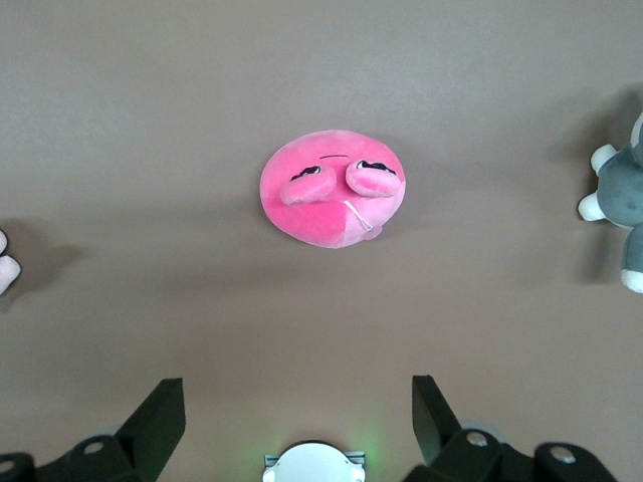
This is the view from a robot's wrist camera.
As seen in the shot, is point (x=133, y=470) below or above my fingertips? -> Below.
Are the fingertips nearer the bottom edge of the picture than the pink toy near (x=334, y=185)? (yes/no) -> Yes.
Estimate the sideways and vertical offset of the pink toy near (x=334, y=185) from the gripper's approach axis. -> Right by 0.024 metres, up by 0.091 metres.
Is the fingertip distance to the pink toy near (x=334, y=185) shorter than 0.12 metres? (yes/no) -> No.
